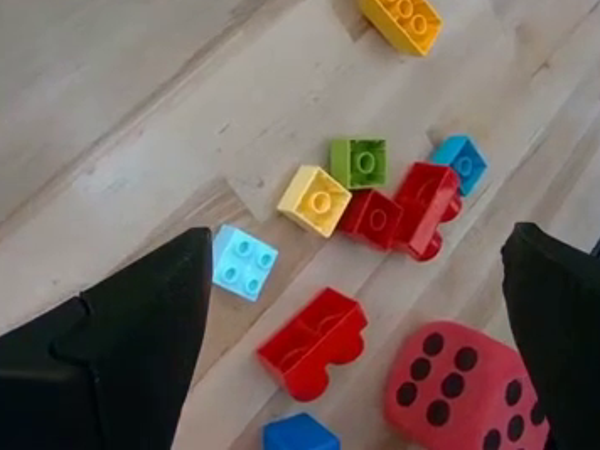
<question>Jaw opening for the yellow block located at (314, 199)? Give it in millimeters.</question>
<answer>Something like 37 millimeters.</answer>
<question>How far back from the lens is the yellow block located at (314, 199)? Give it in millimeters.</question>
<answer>It's roughly 331 millimeters from the lens.</answer>
